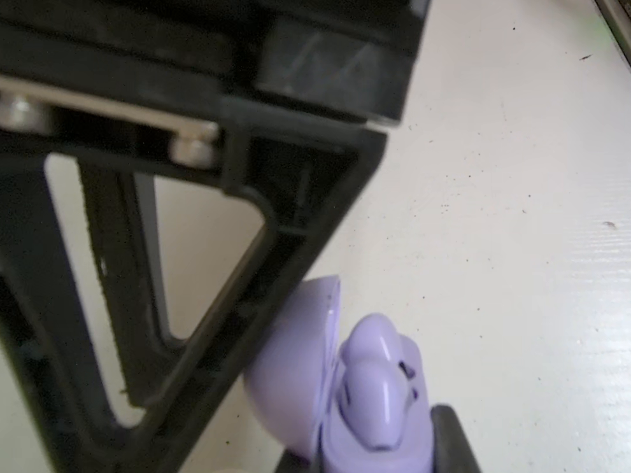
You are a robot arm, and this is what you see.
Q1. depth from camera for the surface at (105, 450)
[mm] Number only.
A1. 83

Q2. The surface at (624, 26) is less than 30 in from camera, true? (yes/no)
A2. Yes.

